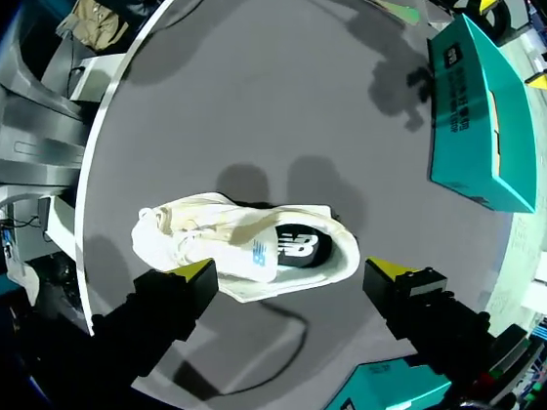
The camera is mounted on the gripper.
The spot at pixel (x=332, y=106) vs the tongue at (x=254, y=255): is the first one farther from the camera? Yep.
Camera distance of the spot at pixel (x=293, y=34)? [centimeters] Somewhere near 27.0 cm.
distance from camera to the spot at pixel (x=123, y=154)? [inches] Approximately 11.0 in.
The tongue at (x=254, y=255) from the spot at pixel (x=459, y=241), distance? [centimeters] Around 42.0 cm, point to point.
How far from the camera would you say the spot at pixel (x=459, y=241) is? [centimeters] It's roughly 30.0 cm from the lens.
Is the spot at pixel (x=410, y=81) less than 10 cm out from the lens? Nope.
